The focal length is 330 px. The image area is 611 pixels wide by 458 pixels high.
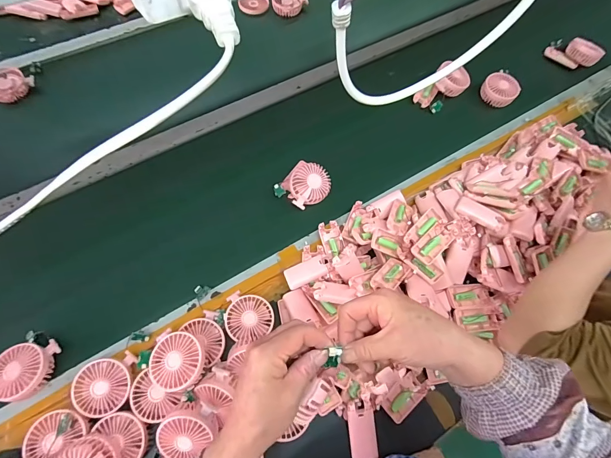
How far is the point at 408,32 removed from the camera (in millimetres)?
989

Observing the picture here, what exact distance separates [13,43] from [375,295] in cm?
119.3

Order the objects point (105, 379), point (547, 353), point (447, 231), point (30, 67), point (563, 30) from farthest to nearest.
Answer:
point (563, 30) > point (30, 67) > point (447, 231) > point (105, 379) > point (547, 353)

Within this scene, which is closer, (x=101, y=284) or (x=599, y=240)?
(x=599, y=240)

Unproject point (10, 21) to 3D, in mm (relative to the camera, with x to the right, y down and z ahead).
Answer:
(-845, -594, 954)

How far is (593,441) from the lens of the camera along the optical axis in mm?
267

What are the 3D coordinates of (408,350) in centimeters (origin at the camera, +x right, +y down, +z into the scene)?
(8.7, 10.2, 28.1)

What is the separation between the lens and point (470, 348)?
27.9cm

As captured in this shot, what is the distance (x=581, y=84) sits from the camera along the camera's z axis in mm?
975

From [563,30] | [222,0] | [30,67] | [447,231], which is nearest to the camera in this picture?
[222,0]

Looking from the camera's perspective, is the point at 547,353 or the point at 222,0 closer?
the point at 222,0

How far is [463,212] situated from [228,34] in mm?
635

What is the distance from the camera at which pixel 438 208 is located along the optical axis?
0.714 m

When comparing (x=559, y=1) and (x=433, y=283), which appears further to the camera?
(x=559, y=1)

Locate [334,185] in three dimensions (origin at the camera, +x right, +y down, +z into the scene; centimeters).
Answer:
(7.5, -11.2, 85.1)

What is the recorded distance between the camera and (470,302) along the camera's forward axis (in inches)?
26.19

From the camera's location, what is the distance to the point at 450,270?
662 mm

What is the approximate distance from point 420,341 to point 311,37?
103.2 cm

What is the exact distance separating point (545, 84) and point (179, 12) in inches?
44.72

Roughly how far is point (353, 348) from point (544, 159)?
75.0 cm

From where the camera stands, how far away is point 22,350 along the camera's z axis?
1.899 ft

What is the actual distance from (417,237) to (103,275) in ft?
2.765

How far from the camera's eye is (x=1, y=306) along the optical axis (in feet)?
2.403
